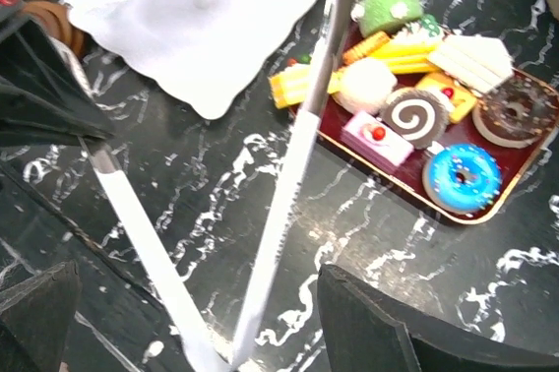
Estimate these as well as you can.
Operator: After mirroring the image left-to-right, is the chocolate donut at x=516, y=112 on the left or right side?
Robot: Left.
Operator: Rotating the image by a full turn, which half holds the red tray at x=513, y=158, right or left?
Robot: Right.
